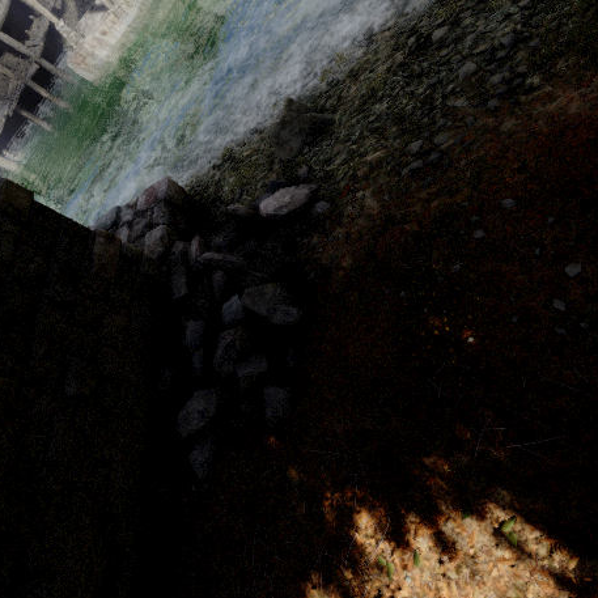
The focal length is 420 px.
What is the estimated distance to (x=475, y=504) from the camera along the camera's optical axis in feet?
10.7

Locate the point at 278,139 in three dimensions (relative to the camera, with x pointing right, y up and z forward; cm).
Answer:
(-44, 305, 794)

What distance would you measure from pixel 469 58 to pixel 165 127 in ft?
36.9

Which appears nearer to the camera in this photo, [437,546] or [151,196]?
[437,546]

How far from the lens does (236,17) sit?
14.1 metres

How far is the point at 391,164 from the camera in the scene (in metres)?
5.61

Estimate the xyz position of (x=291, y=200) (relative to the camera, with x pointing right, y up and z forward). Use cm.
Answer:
(-15, 145, 617)

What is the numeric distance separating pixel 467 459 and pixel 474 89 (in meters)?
4.37

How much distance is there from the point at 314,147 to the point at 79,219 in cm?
1259

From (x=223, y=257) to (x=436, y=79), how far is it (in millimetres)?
3815

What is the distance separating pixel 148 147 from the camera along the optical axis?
14352 mm

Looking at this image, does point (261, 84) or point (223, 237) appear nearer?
point (223, 237)

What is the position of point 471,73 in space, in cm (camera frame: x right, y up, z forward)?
(216, 287, 556)

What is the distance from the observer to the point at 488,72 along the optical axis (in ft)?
17.6

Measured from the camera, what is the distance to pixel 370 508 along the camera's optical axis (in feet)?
12.1

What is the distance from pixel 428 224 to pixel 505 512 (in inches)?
107

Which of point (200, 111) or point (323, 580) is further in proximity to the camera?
point (200, 111)

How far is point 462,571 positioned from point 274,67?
36.3 feet

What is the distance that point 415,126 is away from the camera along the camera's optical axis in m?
5.66

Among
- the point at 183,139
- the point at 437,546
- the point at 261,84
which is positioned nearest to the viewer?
the point at 437,546

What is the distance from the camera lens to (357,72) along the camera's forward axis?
7.67m

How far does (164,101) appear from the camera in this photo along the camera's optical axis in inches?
601

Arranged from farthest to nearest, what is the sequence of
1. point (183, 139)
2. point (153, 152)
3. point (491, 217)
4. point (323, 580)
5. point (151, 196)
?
point (153, 152), point (183, 139), point (151, 196), point (491, 217), point (323, 580)
